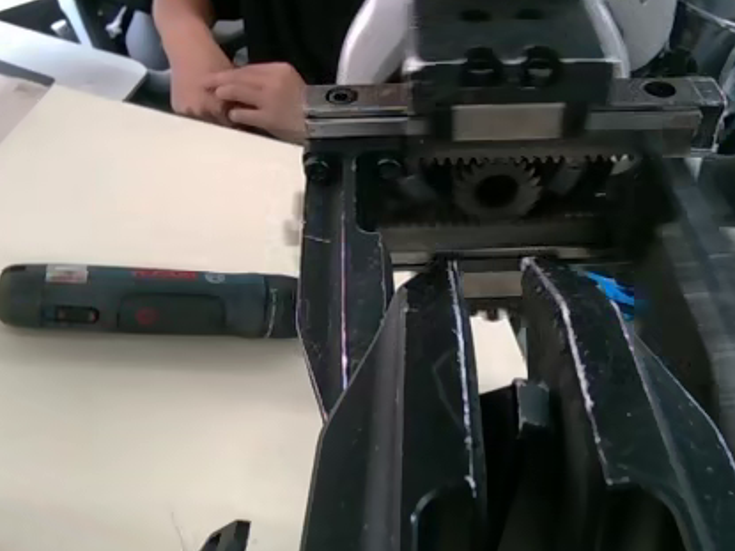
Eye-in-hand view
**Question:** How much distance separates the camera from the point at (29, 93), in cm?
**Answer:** 60.7 cm.

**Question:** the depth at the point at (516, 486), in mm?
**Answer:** 68 mm.

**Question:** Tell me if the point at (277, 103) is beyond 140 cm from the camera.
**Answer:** No.

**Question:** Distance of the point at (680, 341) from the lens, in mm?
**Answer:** 108 mm.

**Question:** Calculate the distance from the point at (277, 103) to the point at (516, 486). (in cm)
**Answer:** 78.2 cm.

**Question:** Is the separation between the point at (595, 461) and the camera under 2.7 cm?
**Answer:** No.

